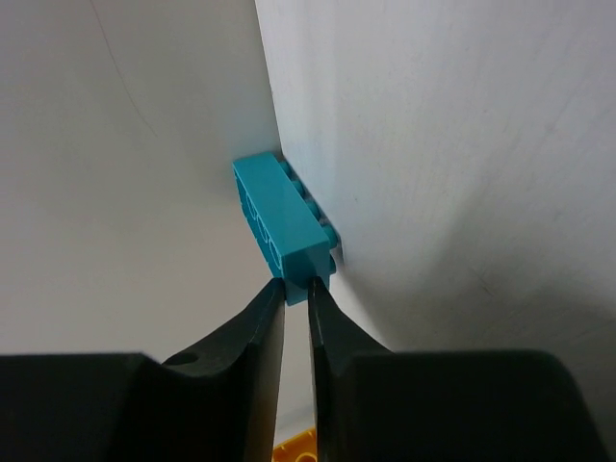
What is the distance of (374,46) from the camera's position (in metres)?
0.064

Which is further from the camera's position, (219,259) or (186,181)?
(219,259)

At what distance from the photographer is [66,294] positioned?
20.1 centimetres

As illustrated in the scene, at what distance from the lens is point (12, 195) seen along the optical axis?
14.5 cm

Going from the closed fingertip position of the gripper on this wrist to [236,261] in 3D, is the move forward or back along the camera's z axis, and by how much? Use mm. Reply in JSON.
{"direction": "forward", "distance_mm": 90}

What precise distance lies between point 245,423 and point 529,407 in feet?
0.156

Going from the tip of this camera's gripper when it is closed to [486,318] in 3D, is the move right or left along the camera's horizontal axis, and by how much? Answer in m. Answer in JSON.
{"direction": "right", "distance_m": 0.036}

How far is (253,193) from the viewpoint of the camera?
0.514ft

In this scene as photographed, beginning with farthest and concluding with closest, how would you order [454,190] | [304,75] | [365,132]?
[304,75], [365,132], [454,190]

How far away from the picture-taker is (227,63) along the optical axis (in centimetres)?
13.9

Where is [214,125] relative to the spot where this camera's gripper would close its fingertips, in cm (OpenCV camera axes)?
(-3.5, -6.4, 1.0)

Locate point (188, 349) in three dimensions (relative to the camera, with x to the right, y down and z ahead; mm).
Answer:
(-25, 24, 79)

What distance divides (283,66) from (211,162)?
0.067m

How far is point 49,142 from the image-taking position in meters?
0.136

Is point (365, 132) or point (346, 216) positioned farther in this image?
point (346, 216)

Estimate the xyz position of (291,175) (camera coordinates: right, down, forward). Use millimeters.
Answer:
(-9, -26, 173)

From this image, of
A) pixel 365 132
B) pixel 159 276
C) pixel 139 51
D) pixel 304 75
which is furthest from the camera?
pixel 159 276

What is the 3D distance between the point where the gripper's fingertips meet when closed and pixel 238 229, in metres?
0.080

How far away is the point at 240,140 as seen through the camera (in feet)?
0.557

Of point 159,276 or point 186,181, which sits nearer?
point 186,181

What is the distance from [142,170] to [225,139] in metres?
0.038

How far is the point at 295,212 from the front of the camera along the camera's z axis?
0.147 metres

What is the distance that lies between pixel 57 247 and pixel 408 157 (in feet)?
0.568

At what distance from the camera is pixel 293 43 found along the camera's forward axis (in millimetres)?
104

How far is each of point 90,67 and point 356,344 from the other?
0.120m

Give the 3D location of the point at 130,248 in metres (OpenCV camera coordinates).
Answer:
(-0.093, 0.008, 0.196)

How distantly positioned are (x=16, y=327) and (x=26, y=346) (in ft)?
0.066
